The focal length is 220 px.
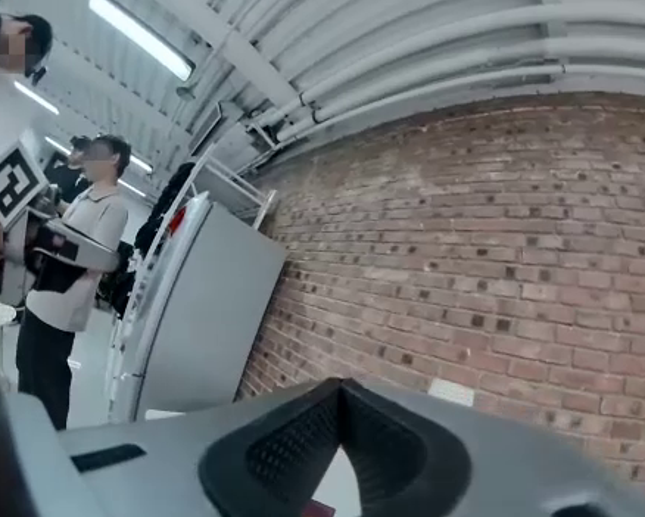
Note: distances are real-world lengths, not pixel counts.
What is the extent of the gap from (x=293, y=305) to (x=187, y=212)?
71.3 centimetres

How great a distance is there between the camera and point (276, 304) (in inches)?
49.86

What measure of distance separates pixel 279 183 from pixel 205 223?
1.223 metres

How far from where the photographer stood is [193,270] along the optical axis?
35.84 inches

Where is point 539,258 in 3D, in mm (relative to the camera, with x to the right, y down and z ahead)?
(691, -7, 526)

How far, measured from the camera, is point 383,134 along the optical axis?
134.5 centimetres

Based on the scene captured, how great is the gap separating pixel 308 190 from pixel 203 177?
0.810 metres

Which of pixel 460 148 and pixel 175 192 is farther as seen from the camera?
pixel 175 192

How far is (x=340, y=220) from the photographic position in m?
1.219

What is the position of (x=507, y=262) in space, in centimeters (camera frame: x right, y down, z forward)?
(60.7, 0.9, 59.4)

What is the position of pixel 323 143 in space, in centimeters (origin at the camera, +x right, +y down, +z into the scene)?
(-0.2, -101.2, 184.1)

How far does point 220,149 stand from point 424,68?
7.644 feet

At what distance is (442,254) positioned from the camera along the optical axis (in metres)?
0.764

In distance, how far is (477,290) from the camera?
627 mm

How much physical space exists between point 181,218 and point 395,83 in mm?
1390

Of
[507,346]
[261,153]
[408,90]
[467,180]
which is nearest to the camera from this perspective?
[507,346]

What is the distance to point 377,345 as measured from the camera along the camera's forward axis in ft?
2.537

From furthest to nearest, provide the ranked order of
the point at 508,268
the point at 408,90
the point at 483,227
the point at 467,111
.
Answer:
the point at 408,90 → the point at 467,111 → the point at 483,227 → the point at 508,268

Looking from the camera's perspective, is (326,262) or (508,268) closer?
(508,268)

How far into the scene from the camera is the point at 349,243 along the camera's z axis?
1.100 m

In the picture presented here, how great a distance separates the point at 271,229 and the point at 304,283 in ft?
2.291

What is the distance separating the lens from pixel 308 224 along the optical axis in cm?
140.5
